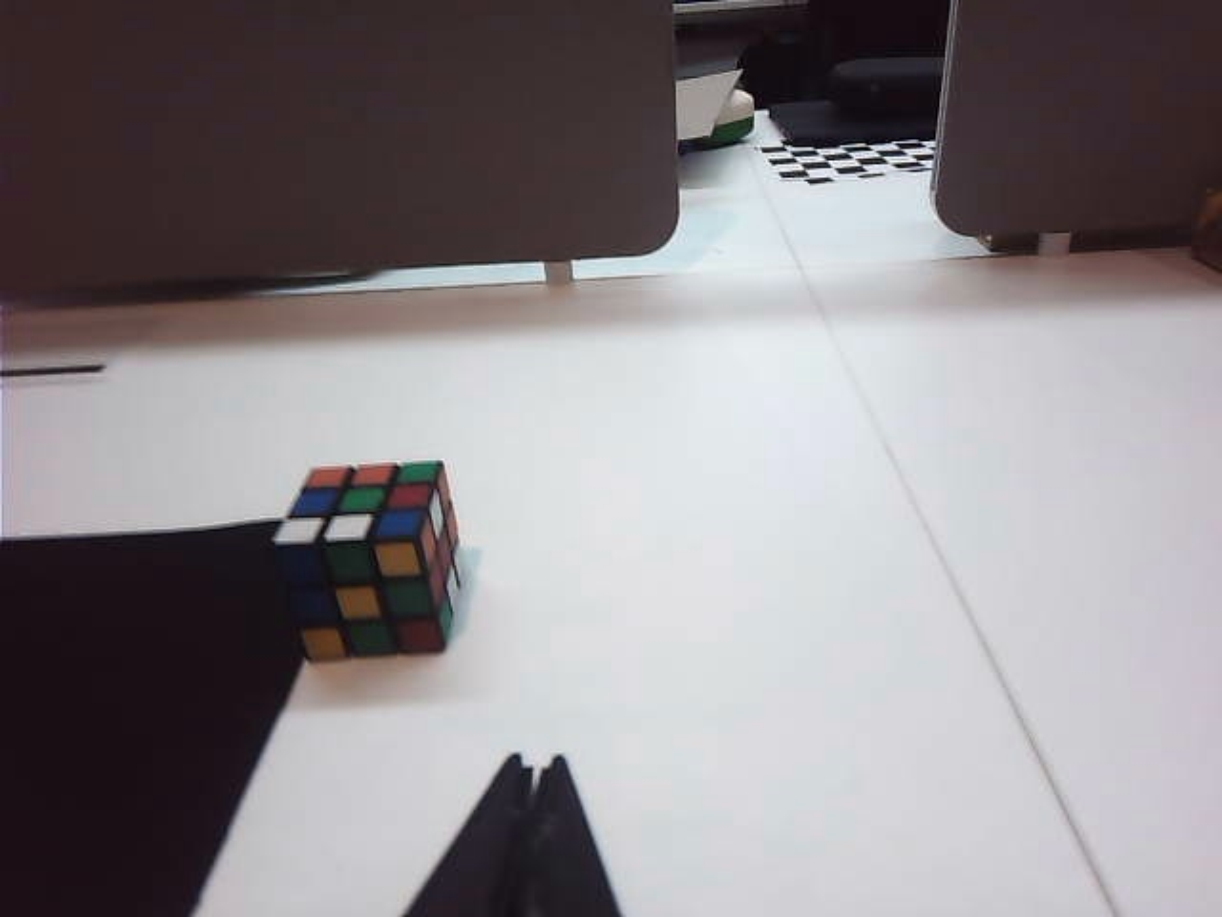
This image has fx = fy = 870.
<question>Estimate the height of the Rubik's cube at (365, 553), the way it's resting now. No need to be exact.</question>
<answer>6 cm.</answer>
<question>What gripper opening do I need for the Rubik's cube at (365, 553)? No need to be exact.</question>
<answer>7 cm.</answer>
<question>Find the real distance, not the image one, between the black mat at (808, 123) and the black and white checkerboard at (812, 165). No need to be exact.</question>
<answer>19 cm.</answer>
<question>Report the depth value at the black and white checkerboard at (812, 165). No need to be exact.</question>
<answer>101 cm.</answer>
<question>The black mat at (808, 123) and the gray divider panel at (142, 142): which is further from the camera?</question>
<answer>The black mat.</answer>
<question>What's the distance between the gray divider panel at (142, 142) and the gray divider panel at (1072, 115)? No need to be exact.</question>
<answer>69 cm.</answer>
